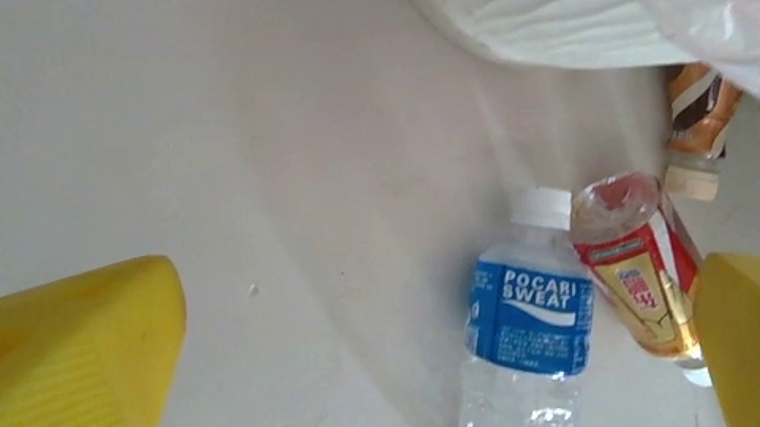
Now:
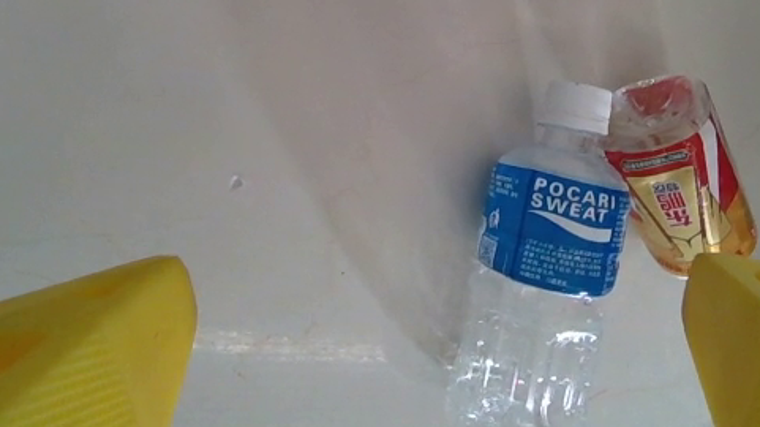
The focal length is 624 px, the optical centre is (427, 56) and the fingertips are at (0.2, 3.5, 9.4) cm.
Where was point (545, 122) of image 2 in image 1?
[516, 222]
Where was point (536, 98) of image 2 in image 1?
[509, 202]
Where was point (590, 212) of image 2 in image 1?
[553, 299]
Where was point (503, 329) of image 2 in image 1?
[488, 411]
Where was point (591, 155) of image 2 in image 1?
[559, 249]
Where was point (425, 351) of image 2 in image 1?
out of view
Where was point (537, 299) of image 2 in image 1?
[516, 381]
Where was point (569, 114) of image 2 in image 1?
[534, 214]
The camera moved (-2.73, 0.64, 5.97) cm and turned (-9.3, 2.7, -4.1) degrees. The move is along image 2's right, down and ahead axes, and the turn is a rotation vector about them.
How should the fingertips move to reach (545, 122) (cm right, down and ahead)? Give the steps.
In image 1: (516, 222)
Lens distortion: small
Corrected for the turn = (516, 222) rotated by (9.3, -2.7, 4.1) degrees = (476, 121)
Shift in x = 476 - 545 = -69 px
Pixels from centre = 476 - 427 = 49 px
Depth = (focal length * move right - pixels from centre * move ahead) / shift = (624 * (-2.73) - 49 * 5.97) / (-69) = (-1703.52 - 292.53) / (-69) = -1996.05 / (-69) = 28.9 cm
Right of the camera = (x - centre x) * depth / focal length = (545 - 427) * 28.9 / 624 = 5.5 cm
Down from the camera = (y - centre y) * depth / focal length = (122 - 56) * 28.9 / 624 = 3.1 cm
From the fingertips = (right, down, depth) - fingertips = (5.5, 3.1, 28.9) - (0.2, 3.5, 9.4) = (5.3, -0.4, 19.5) cm
Between the fingers? no
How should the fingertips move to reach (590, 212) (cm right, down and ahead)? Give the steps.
In image 1: (553, 299)
Lens distortion: small
Corrected for the turn = (553, 299) rotated by (9.3, -2.7, 4.1) degrees = (504, 194)
Shift in x = 504 - 590 = -86 px
Pixels from centre = 504 - 427 = 77 px
Depth = (focal length * move right - pixels from centre * move ahead) / shift = (624 * (-2.73) - 77 * 5.97) / (-86) = (-1703.52 - 459.69) / (-86) = -2163.21 / (-86) = 25.2 cm
Right of the camera = (x - centre x) * depth / focal length = (590 - 427) * 25.2 / 624 = 6.6 cm
Down from the camera = (y - centre y) * depth / focal length = (212 - 56) * 25.2 / 624 = 6.3 cm
From the fingertips = (right, down, depth) - fingertips = (6.6, 6.3, 25.2) - (0.2, 3.5, 9.4) = (6.4, 2.8, 15.8) cm
Between the fingers? no
